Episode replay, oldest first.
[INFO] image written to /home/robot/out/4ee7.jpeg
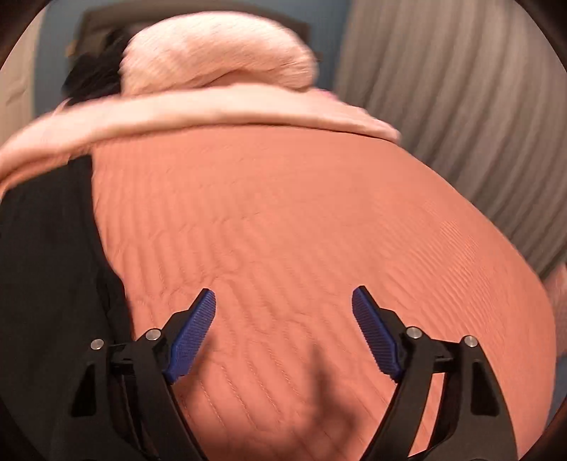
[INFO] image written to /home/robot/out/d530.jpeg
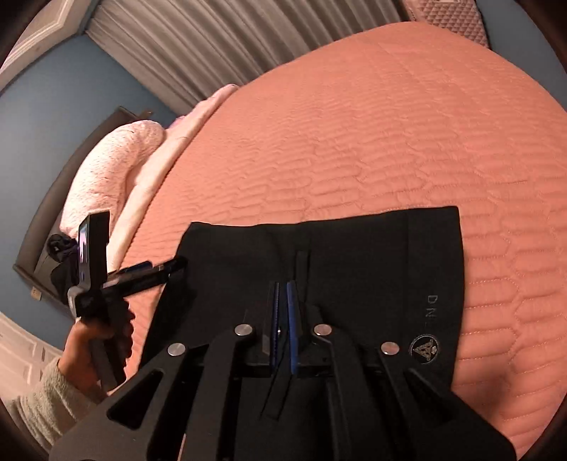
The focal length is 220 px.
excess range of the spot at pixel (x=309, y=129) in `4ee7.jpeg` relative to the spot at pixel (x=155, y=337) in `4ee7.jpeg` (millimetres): 535
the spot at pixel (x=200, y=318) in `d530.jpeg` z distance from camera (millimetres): 233
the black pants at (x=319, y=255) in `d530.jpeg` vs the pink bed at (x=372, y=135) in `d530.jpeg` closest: black pants
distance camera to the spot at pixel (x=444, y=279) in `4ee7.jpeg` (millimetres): 275
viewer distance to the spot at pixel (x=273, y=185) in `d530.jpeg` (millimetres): 319
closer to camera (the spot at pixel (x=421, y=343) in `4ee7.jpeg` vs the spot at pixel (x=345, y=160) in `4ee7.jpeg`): spot at pixel (x=421, y=343) in `4ee7.jpeg`
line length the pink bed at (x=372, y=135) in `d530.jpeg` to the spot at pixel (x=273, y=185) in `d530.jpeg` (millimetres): 162
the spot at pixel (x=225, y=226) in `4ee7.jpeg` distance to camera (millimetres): 245
